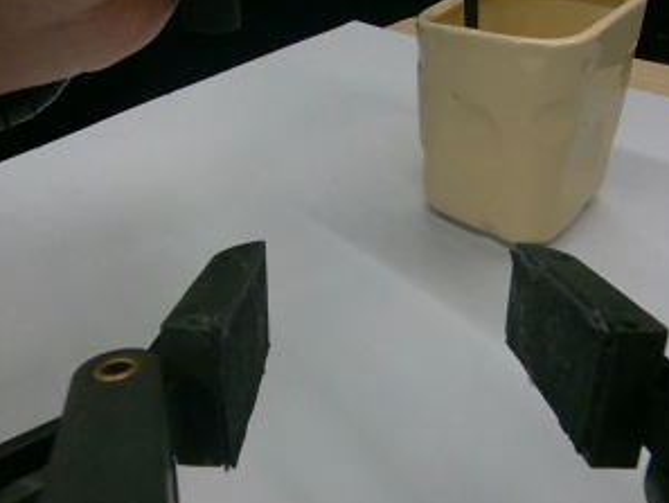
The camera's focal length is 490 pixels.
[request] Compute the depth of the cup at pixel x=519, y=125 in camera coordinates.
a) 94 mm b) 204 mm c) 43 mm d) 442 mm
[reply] b
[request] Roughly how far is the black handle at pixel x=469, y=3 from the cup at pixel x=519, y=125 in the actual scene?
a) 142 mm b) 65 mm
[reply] b
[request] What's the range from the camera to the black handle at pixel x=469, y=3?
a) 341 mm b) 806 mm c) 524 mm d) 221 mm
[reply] d
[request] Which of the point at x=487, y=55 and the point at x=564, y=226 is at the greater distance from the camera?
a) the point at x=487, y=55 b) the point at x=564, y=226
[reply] b
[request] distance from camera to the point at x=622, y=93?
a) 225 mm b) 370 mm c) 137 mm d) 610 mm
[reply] a
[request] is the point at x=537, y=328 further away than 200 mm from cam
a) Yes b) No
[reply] b
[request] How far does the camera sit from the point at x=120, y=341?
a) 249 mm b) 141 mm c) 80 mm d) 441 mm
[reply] a
